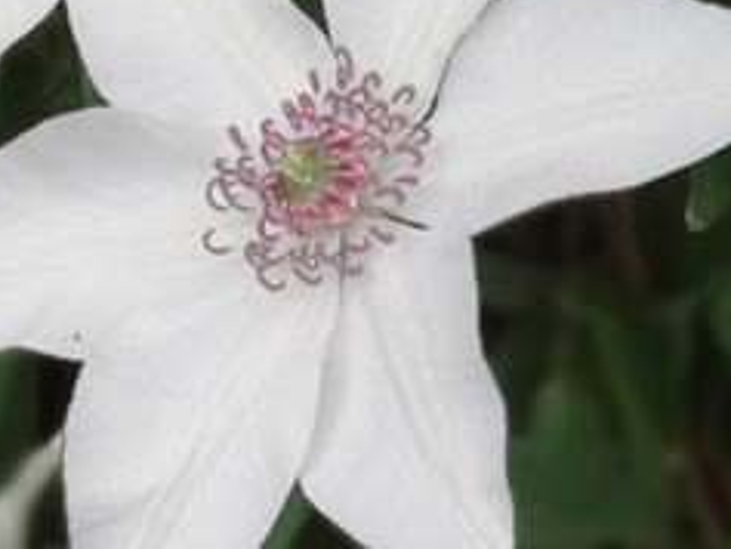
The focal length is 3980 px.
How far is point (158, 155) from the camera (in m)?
0.426
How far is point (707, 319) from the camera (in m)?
0.558
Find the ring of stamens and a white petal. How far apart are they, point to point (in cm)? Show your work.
Ring of stamens: at (319, 180), depth ≈ 42.6 cm
White petal: at (602, 94), depth ≈ 41.0 cm
Gap in the image plane ≈ 3.0 cm
Depth gap = 42.6 - 41.0 = 1.6 cm
Total distance = √(gap in the image plane² + depth gap²) = √(3.0² + 1.6²) = 3.4 cm
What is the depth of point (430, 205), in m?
0.421
